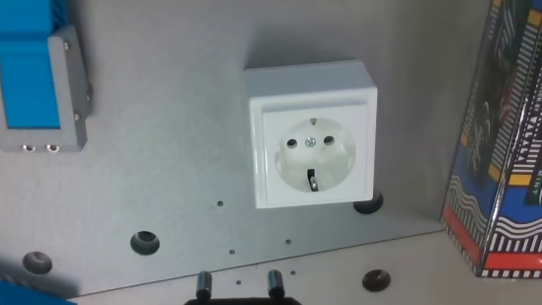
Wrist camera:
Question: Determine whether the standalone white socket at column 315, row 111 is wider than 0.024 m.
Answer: yes

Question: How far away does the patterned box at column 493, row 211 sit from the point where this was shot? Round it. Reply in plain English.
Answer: Looks like 0.30 m.

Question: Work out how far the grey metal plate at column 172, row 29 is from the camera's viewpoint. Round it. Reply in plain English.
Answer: Roughly 0.31 m from the viewpoint.

